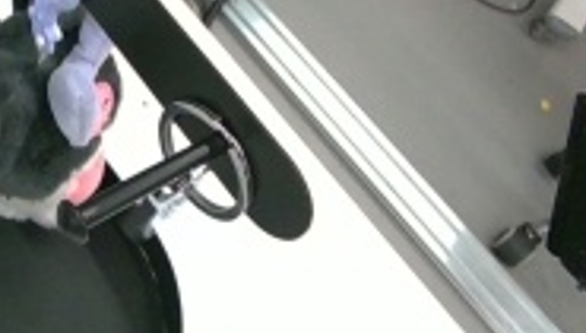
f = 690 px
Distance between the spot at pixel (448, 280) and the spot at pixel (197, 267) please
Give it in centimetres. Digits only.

92.2

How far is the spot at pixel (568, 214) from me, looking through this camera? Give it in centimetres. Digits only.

10.0

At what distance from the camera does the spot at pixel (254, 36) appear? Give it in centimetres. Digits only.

126.4

